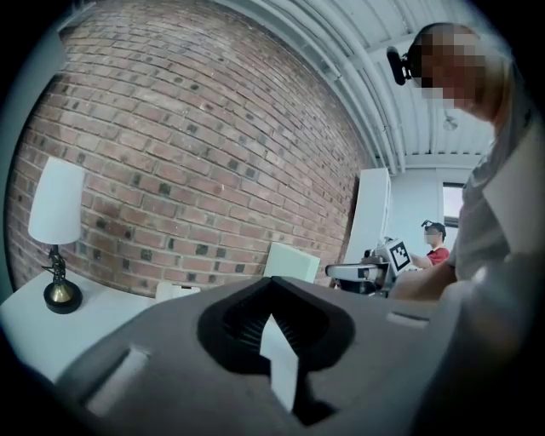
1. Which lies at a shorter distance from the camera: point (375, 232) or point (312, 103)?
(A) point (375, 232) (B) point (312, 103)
(B) point (312, 103)
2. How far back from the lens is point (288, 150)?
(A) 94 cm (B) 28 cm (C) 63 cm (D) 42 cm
(C) 63 cm
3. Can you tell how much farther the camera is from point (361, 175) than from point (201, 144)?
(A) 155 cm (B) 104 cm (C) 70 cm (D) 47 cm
(C) 70 cm
